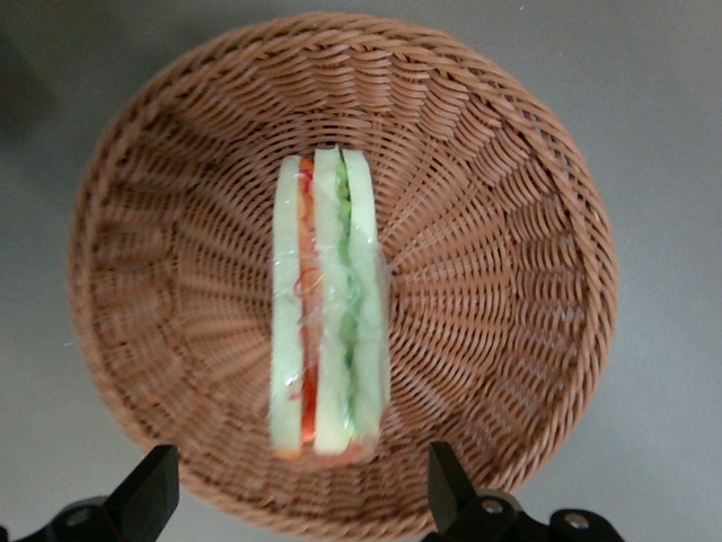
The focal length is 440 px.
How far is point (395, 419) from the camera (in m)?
0.281
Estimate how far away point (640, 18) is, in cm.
23.7
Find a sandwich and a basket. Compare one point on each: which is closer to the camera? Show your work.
Sandwich: pixel (327, 305), depth ≈ 21.2 cm
Basket: pixel (508, 283), depth ≈ 25.5 cm
Compare the depths: 21.2 < 25.5
Closer to the camera: sandwich
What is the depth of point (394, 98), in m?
0.221
